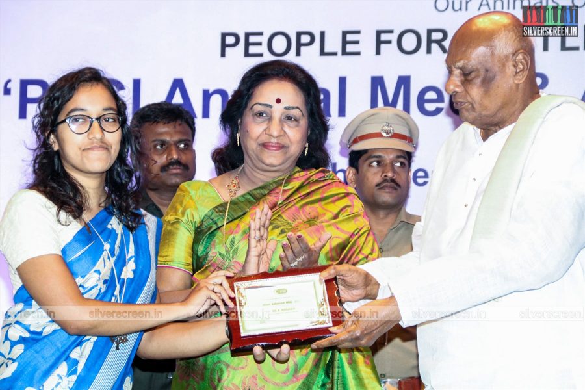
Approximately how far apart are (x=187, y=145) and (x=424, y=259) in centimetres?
236

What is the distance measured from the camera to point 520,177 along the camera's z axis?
2568 millimetres

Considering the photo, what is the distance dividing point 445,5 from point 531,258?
9.36 feet

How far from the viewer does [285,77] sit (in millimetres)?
3531

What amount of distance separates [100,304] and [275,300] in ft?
2.15

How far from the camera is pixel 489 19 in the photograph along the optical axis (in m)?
2.93

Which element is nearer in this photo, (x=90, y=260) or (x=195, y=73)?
(x=90, y=260)

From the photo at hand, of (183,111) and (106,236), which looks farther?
(183,111)

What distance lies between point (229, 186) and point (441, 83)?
2003 millimetres

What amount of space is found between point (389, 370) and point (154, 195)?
1912 millimetres

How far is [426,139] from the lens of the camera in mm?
4875

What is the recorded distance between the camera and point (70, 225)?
9.24 ft

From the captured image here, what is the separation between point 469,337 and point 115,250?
144cm

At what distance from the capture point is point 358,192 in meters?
4.77

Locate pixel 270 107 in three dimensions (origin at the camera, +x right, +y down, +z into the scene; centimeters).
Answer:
(-11, -42, 346)

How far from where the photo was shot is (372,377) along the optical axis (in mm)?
3182

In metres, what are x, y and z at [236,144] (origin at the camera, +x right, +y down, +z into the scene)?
(-0.28, -0.26, 3.69)

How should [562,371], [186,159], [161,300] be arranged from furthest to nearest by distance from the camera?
[186,159] → [161,300] → [562,371]

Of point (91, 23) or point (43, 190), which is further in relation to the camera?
point (91, 23)

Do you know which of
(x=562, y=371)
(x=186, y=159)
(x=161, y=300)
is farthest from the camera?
(x=186, y=159)

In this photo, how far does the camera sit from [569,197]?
2.43 meters

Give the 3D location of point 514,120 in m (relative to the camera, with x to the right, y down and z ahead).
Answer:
(0.89, -0.30, 2.89)

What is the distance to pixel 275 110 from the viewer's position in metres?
3.46
